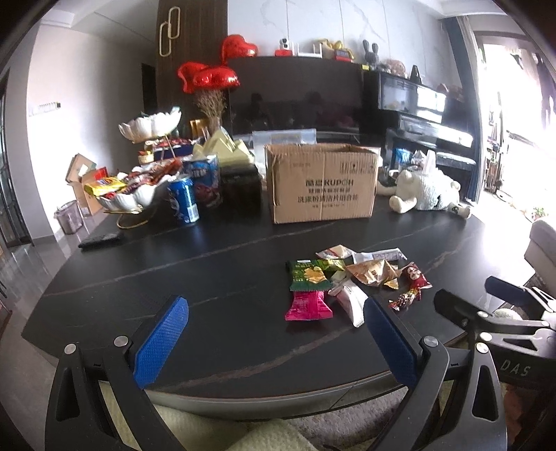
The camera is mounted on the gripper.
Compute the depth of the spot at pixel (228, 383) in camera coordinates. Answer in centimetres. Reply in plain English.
From the lens, the spot at pixel (228, 383) is about 18.5 cm away.
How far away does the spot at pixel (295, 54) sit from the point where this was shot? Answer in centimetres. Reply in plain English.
The spot at pixel (295, 54) appears at a camera distance of 126.4 cm.
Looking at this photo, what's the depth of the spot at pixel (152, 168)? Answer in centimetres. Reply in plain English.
From where the picture was taken, the spot at pixel (152, 168) is about 57.4 cm away.
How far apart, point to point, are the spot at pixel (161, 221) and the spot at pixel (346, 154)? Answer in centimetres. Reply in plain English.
Taking depth into account, the spot at pixel (161, 221) and the spot at pixel (346, 154) are 46.4 cm apart.
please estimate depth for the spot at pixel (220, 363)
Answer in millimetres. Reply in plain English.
Along the camera's viewing axis, the spot at pixel (220, 363) is 206 mm out.
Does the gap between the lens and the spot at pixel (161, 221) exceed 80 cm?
No.
